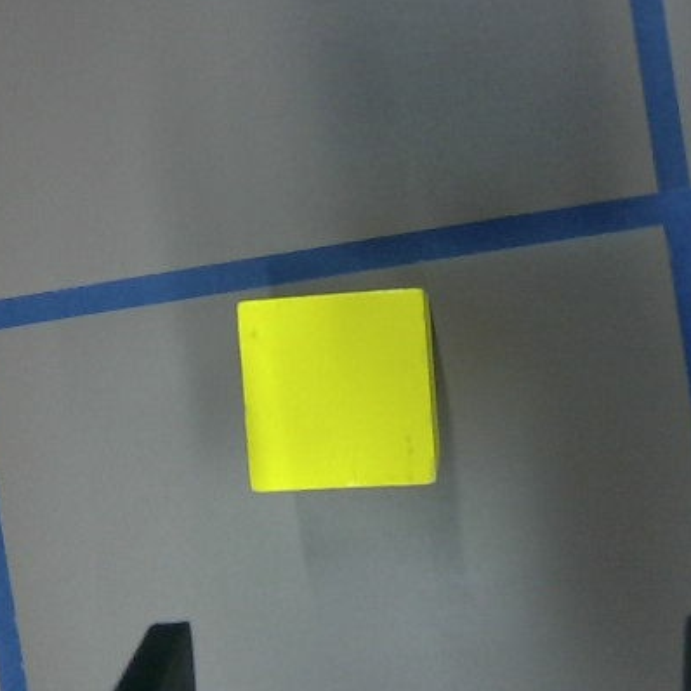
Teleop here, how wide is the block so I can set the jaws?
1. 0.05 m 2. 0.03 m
1. 0.05 m
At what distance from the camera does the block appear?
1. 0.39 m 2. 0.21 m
2. 0.21 m
